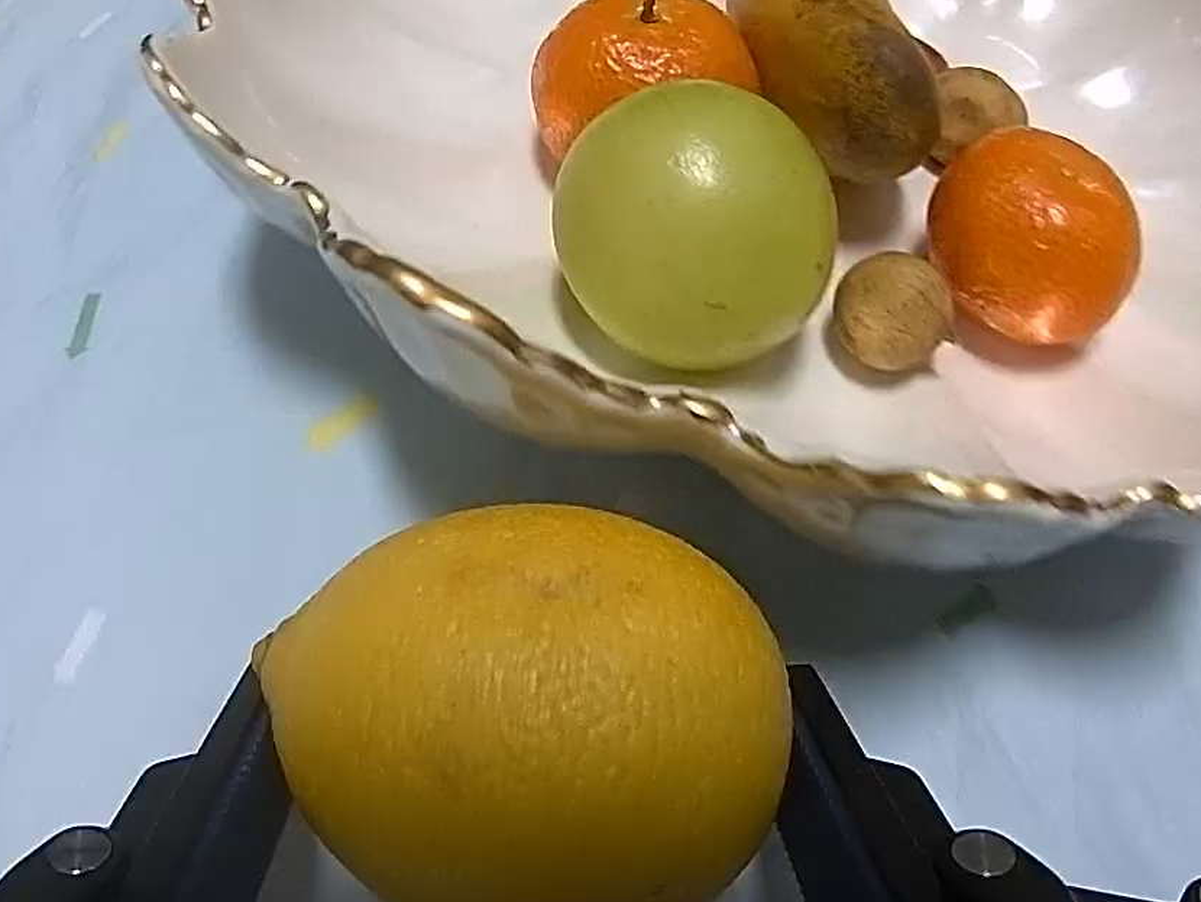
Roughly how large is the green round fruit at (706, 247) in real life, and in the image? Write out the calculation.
Actual size ≈ 4.6 cm
Opposite edges: (630, 95), (759, 353)
Apparent size = sqrt((759 - 630)^2 + (353 - 95)^2) = 288 px
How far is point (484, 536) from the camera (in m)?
0.092
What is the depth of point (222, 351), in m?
0.166
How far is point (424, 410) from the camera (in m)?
0.160
